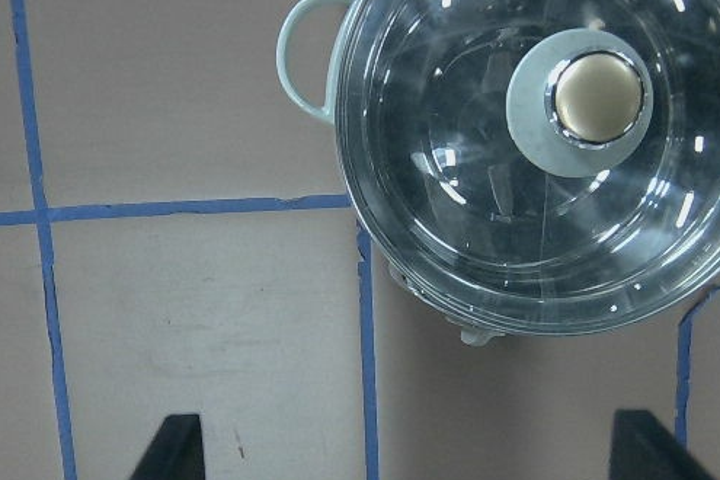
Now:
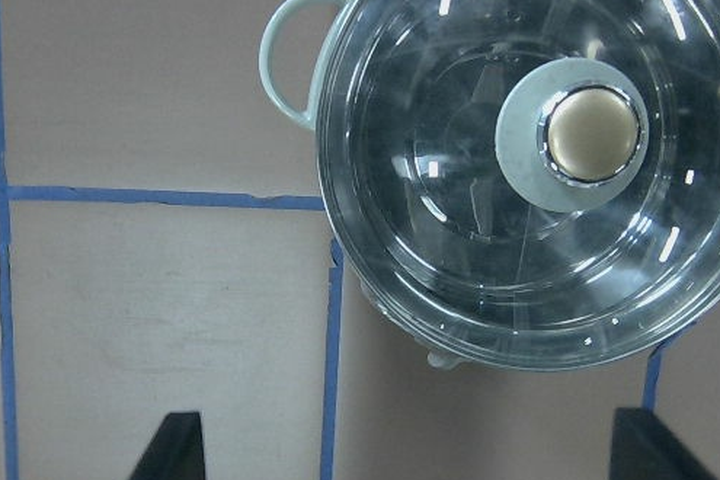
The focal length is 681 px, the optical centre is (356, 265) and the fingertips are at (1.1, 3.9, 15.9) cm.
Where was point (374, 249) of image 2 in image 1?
[399, 231]
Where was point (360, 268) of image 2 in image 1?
[386, 249]
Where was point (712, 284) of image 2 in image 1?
out of view
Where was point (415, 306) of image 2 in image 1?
[442, 282]
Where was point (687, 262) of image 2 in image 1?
[705, 218]
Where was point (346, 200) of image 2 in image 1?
[369, 187]
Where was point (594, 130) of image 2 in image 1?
[599, 93]
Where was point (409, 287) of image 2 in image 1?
[435, 265]
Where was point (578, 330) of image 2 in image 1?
[603, 295]
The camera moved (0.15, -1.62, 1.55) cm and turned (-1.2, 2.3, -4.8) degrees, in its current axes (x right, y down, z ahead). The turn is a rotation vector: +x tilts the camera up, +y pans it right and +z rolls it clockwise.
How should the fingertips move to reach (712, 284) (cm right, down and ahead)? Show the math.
In image 1: out of view, so can't triangulate
Depth by eye ≈ 35.1 cm
Right of the camera = (x − centre x) × depth / focal length = (712 − 356) × 35.1 / 681 = 18.3 cm
Down from the camera = (y − centre y) × depth / focal length = (284 − 265) × 35.1 / 681 = 1.0 cm
From the fingertips = (right, down, depth) − fingertips = (18.3, 1.0, 35.1) − (1.1, 3.9, 15.9) = (17.2, -2.9, 19.2) cm
Between the fingers? no
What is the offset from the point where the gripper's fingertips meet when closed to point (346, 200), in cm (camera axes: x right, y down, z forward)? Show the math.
In image 1: (369, 187)
Lens distortion: small
Corrected for the turn = (369, 187) rotated by (1.2, -2.3, 4.8) degrees = (349, 173)
Parallax in y = 173 − 200 = -27 px
Pixels from centre = 173 − 265 = -92 px
Depth = (focal length × move down − pixels from centre × move ahead) / parallax = (681 × (-1.62) − (-92) × 1.55) / (-27) = (-1103.22 − (-142.6)) / (-27) = -960.62 / (-27) = 35.6 cm
Right of the camera = (x − centre x) × depth / focal length = (346 − 356) × 35.6 / 681 = -0.5 cm
Down from the camera = (y − centre y) × depth / focal length = (200 − 265) × 35.6 / 681 = -3.4 cm
From the fingertips = (right, down, depth) − fingertips = (-0.5, -3.4, 35.6) − (1.1, 3.9, 15.9) = (-1.6, -7.3, 19.7) cm
Between the fingers? no
